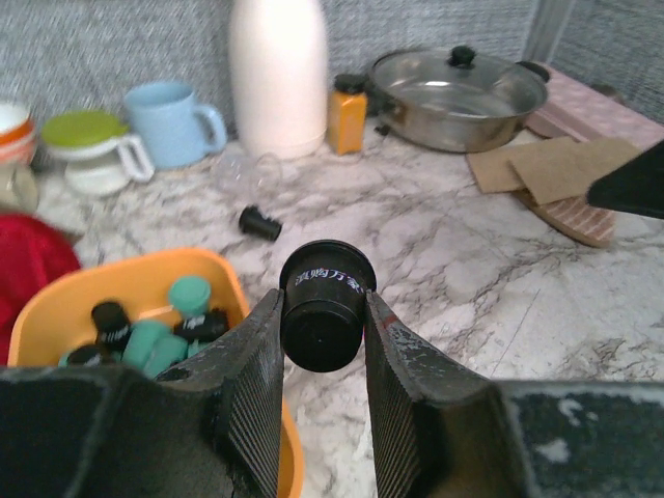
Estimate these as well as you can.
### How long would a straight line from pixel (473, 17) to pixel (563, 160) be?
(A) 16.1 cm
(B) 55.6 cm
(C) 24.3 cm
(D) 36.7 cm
D

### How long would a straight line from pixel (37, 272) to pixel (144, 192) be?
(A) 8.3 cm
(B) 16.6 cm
B

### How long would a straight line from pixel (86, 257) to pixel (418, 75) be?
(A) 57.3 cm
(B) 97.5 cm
A

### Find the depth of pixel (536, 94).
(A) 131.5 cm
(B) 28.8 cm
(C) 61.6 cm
C

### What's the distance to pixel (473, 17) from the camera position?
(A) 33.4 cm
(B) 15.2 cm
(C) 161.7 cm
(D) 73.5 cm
D

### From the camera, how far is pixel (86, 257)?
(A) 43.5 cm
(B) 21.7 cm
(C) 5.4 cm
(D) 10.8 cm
A

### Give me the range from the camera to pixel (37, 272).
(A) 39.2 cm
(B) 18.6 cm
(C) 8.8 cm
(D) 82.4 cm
A

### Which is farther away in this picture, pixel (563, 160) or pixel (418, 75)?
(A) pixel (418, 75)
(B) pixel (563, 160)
A

